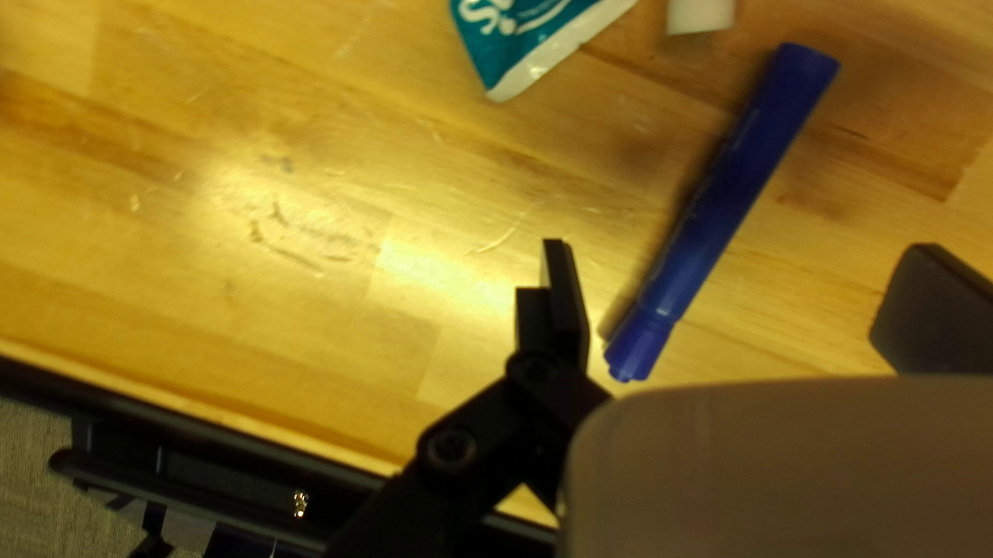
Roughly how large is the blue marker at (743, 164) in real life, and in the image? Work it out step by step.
Physical size ≈ 11.9 cm
Opposite edges: (616, 379), (813, 49)
Size in pixels = √((813 - 616)² + (379 - 49)²) = 384 px
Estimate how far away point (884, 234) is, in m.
0.189
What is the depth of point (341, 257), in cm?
19.8
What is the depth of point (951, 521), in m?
0.060
